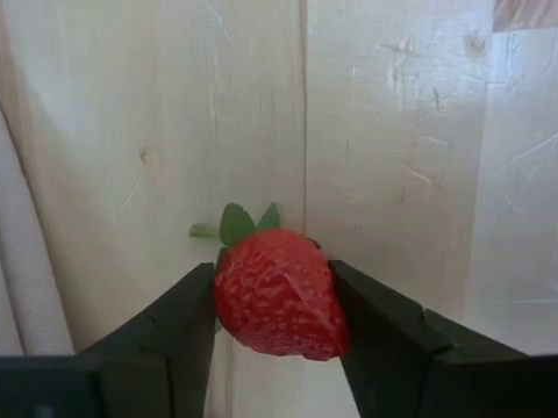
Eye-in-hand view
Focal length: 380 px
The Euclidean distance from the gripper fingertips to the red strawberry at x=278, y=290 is 21mm.
